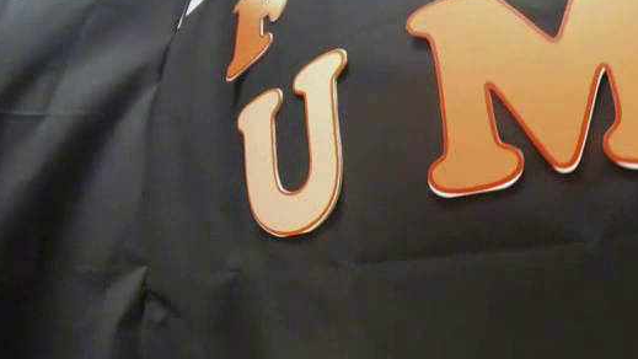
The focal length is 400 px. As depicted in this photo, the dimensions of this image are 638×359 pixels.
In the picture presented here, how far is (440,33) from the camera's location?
47.4 cm

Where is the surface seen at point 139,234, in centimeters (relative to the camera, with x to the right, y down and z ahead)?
(-47.6, 13.1, 93.9)

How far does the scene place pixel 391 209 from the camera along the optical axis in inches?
19.76

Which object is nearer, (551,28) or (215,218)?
(551,28)

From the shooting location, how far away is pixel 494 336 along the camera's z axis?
38.3cm

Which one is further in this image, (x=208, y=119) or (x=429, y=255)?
(x=208, y=119)

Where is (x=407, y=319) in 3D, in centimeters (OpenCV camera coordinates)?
(10.8, 20.3, 46.8)

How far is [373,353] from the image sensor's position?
19.89 inches

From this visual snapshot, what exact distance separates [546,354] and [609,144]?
0.896 feet

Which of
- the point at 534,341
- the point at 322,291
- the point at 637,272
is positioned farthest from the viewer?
the point at 322,291

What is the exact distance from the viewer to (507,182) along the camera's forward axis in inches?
15.45

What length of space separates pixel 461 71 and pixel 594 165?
206 mm

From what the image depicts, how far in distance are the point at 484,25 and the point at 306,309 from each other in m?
0.53

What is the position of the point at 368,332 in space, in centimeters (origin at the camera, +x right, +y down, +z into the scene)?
(6.0, 24.2, 51.3)

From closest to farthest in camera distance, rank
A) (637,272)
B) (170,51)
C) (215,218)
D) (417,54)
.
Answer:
(637,272), (417,54), (215,218), (170,51)

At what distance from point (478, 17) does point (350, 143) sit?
262 millimetres

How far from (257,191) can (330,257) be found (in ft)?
0.73

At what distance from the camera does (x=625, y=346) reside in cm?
27.5

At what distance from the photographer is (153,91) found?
3.341 feet

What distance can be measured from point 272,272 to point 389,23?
19.35 inches

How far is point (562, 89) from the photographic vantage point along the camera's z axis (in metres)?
0.35

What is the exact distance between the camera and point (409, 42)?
0.51 meters

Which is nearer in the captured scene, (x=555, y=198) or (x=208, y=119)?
(x=555, y=198)
